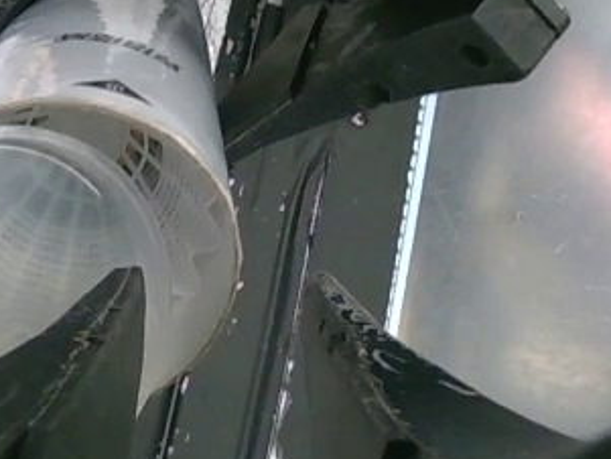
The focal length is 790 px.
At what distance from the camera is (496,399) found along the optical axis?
1.769 feet

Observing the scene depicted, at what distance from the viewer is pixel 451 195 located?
1.793 ft

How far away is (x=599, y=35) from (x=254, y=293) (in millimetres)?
334

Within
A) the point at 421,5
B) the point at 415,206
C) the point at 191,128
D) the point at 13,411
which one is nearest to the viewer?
the point at 13,411

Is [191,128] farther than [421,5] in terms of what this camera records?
No

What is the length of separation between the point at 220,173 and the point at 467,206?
0.431 meters

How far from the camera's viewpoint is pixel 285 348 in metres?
0.493

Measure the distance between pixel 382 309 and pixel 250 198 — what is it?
0.111 m

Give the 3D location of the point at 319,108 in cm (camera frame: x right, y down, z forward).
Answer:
(0.3, -3.1, 20.6)

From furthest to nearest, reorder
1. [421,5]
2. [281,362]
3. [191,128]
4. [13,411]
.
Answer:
1. [281,362]
2. [421,5]
3. [191,128]
4. [13,411]

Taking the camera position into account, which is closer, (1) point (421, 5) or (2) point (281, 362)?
(1) point (421, 5)

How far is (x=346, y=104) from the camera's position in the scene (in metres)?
0.204

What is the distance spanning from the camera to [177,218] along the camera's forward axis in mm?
136

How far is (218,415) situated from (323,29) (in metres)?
0.307

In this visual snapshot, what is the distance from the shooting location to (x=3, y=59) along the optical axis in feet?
0.495

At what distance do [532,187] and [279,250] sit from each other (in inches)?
7.62

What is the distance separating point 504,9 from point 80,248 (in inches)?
3.84

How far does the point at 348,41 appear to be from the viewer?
0.201m

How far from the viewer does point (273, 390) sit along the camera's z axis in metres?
0.487

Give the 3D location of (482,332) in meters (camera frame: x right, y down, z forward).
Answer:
(0.115, 0.067, 0.540)

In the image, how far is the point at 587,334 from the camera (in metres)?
0.569

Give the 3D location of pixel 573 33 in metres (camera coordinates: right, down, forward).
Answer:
(0.198, -0.146, 0.600)

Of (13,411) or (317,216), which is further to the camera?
(317,216)
